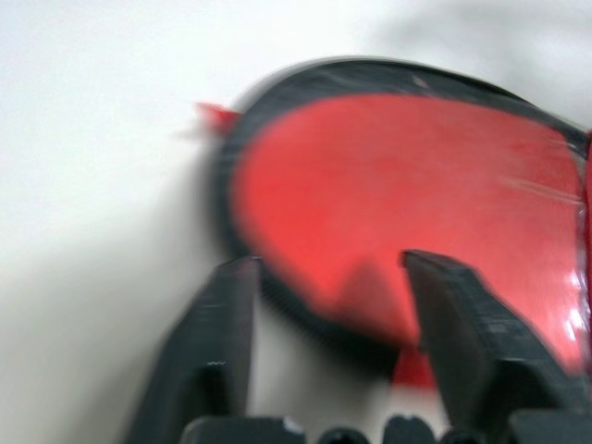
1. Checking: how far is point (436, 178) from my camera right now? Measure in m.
0.158 m
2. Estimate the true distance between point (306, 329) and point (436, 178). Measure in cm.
9.0 cm
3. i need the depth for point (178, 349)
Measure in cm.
6.5 cm
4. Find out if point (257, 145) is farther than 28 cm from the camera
No
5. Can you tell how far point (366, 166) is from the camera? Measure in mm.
158 mm
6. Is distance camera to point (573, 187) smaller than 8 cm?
No
